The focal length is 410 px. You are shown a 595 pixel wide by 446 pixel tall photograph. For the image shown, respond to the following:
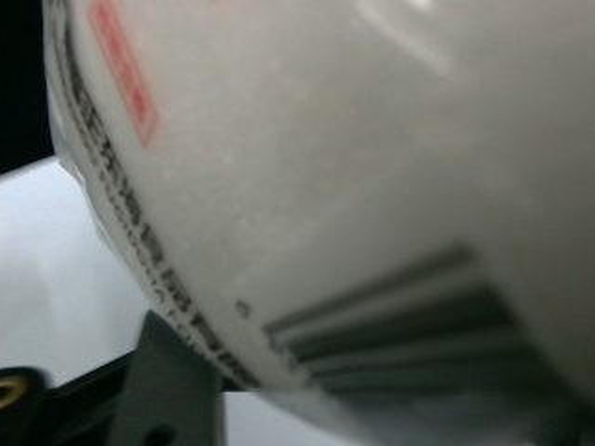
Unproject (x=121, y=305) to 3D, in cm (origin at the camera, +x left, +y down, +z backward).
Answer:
(9.6, 4.5, -22.8)

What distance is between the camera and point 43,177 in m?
0.330

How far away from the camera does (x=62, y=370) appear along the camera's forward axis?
0.677ft

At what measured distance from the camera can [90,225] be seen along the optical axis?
0.280m

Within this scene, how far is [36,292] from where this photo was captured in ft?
0.808

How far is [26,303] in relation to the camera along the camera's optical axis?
242 mm

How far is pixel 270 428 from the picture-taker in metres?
0.168

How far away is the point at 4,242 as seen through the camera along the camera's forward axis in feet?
0.932

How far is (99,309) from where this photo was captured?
229mm

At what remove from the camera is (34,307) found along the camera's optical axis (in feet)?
0.784

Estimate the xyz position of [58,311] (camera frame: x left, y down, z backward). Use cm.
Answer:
(13.2, 4.9, -23.3)

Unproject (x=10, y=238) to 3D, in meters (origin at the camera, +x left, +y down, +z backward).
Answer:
(0.194, 0.011, -0.286)

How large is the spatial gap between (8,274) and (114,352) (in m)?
0.109
